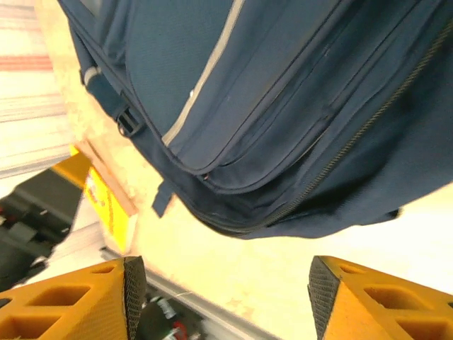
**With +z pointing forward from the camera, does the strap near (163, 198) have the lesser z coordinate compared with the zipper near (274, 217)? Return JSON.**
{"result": "no"}

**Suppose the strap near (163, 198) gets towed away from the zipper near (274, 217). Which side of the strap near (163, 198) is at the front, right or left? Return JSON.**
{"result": "left"}

